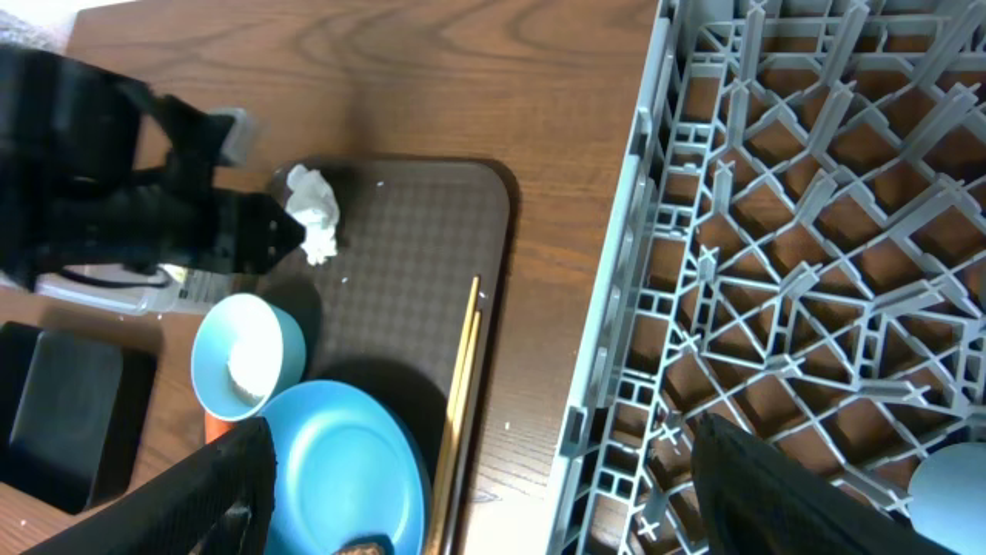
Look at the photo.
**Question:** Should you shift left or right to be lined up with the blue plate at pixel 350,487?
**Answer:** Left, no doubt.

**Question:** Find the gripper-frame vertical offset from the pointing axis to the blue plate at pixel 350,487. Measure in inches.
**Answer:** Move the gripper 11.5 in down.

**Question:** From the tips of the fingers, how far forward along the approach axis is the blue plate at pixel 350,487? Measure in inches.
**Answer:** About 10.1 in along the axis.

